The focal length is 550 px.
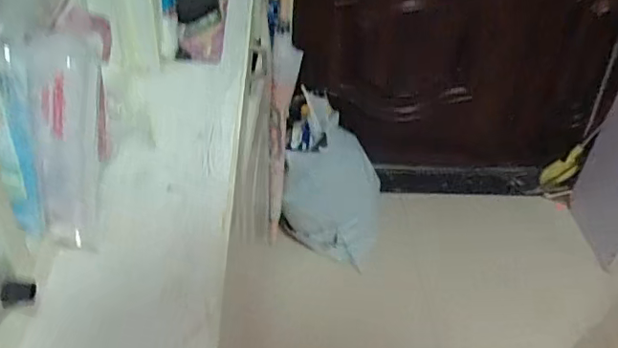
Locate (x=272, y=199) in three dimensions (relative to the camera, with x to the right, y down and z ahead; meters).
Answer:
(-0.102, 0.070, 1.529)

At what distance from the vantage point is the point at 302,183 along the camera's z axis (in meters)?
1.542

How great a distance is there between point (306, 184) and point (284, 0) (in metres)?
0.499

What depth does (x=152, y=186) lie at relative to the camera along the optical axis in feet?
1.502

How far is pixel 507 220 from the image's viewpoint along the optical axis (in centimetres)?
188.5

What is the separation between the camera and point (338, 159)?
5.153 feet

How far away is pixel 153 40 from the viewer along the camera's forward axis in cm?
60.5

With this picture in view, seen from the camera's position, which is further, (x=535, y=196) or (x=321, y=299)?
(x=535, y=196)

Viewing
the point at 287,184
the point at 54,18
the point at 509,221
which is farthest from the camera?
the point at 509,221

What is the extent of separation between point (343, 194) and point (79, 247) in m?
1.270

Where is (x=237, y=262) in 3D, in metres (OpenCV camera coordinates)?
(-0.207, 0.257, 1.598)

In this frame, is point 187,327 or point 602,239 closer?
point 187,327

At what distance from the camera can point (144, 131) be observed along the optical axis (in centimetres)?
50.7

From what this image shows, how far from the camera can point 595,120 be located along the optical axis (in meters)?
1.954

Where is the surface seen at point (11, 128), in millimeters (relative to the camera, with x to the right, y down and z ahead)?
(-196, -30, 363)

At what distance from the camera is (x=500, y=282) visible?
1822 mm

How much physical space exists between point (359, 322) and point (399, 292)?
6.51 inches

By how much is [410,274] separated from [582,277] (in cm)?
54.1

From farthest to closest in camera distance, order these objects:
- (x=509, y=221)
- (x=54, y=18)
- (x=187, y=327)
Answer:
(x=509, y=221) > (x=54, y=18) > (x=187, y=327)

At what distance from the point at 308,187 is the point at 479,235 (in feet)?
2.271

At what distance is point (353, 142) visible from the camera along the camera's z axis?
1.643m

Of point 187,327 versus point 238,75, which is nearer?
point 187,327

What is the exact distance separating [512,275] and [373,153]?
631mm
